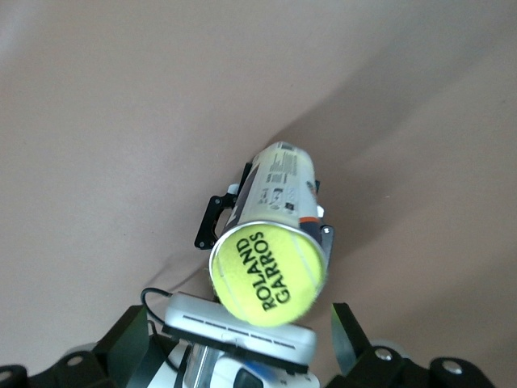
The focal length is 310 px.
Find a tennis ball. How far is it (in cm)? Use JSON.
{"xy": [268, 270], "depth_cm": 18.9}
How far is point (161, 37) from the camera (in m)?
0.343
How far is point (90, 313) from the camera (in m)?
0.528
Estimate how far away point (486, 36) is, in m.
0.319
